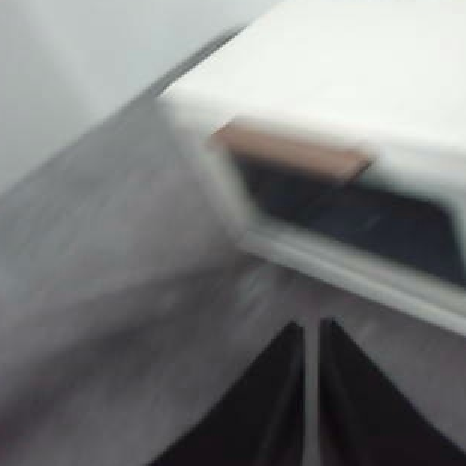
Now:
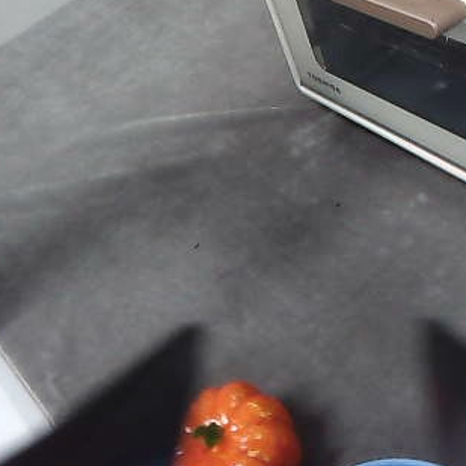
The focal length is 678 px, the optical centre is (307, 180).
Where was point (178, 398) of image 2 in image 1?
on the gripper
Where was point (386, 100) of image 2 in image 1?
[324, 239]
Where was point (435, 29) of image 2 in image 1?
[348, 175]
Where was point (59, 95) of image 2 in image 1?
[7, 272]
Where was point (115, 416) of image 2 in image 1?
on the gripper
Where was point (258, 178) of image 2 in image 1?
[210, 330]
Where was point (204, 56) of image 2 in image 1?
[149, 218]
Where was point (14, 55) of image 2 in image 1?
out of view
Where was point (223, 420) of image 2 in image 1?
out of view
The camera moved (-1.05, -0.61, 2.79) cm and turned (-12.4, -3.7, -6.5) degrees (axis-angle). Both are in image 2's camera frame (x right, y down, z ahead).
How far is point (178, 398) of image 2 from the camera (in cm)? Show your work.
Match in image 1: it moves with the camera, so can't triangulate
Estimated depth ≈ 10.8 cm
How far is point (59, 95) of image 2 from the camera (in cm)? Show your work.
Match in image 1: (7, 272)
Lens distortion: small
Without the rotation = (7, 272) rotated by (12.4, 3.7, 6.5) degrees = (58, 93)
Disparity in y = 93 - 95 = -2 px, too small to triangulate
Estimated depth ≈ 76.0 cm
